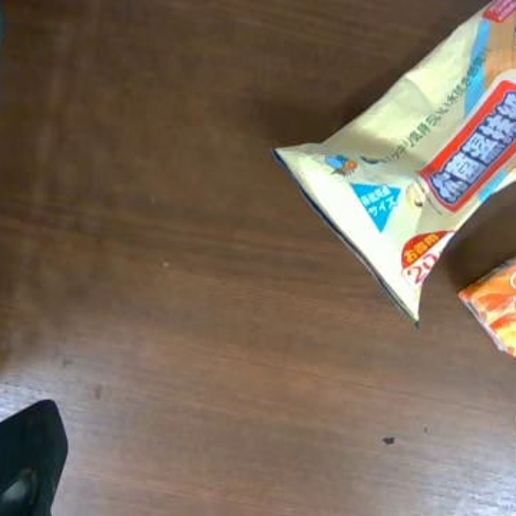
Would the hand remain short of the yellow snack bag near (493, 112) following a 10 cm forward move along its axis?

Yes.

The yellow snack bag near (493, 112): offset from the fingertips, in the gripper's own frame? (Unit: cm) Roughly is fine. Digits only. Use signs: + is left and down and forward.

[-12, -3, 22]

